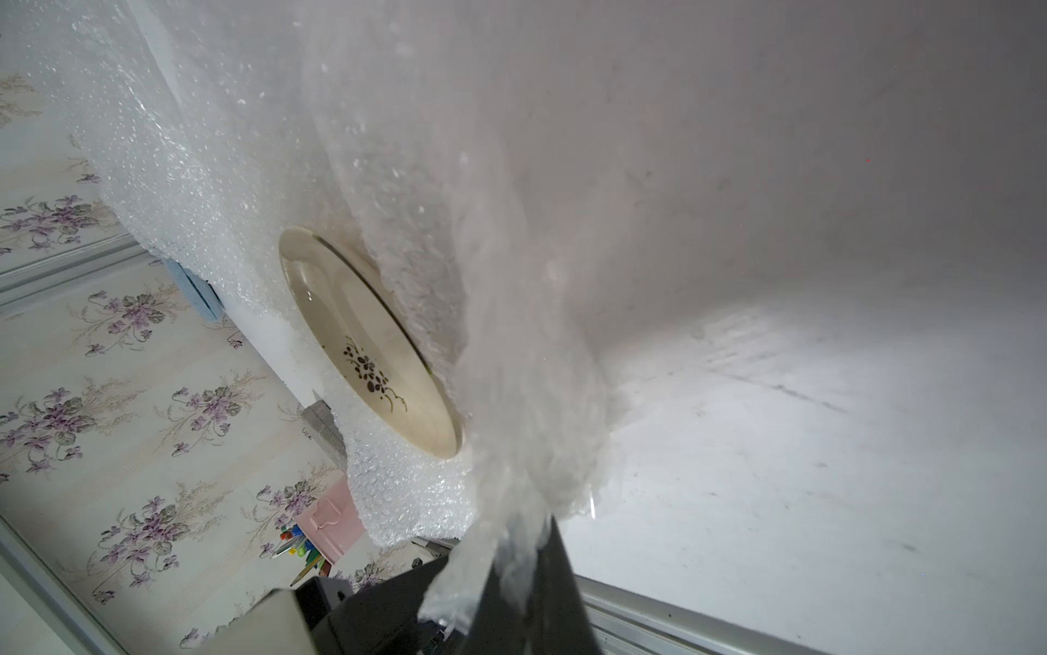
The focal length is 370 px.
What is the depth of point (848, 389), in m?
0.08
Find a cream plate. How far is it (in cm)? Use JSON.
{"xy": [340, 317], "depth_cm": 24.9}
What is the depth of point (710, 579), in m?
0.16
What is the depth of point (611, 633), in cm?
27.4
